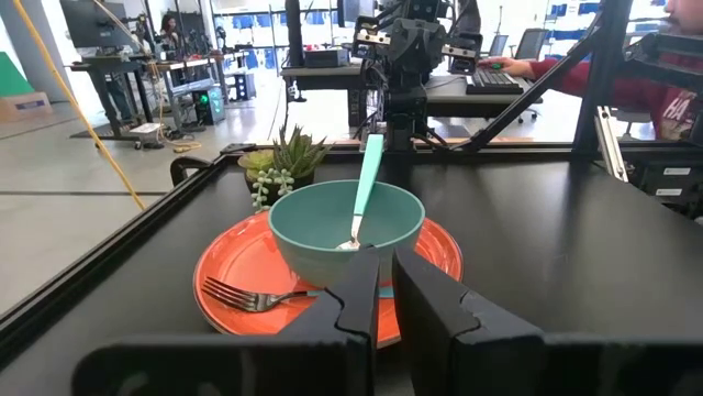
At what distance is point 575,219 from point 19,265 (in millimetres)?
2533

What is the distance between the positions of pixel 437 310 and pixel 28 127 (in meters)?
6.081

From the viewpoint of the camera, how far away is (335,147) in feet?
2.526

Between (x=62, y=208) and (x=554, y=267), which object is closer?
(x=554, y=267)

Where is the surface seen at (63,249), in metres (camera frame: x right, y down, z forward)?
(-1.666, 0.274, 2.013)

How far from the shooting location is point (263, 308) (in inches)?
12.51

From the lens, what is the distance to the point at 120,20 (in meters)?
3.480

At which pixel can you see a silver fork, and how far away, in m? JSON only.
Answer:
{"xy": [247, 297], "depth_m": 0.326}

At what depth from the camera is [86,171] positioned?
10.338ft

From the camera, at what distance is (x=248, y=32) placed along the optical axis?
4.562 metres

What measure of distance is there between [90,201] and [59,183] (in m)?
0.620

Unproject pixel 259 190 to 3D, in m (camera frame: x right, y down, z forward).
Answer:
(-0.127, -0.014, 0.479)

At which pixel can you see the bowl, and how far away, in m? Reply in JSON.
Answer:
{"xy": [328, 238], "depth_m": 0.407}

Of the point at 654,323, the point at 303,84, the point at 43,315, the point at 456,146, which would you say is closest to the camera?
the point at 654,323

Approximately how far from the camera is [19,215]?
2444mm

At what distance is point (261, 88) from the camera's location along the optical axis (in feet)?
16.013

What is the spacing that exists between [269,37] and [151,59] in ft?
4.978

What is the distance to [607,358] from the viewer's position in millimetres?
35

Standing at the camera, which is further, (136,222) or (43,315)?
(136,222)
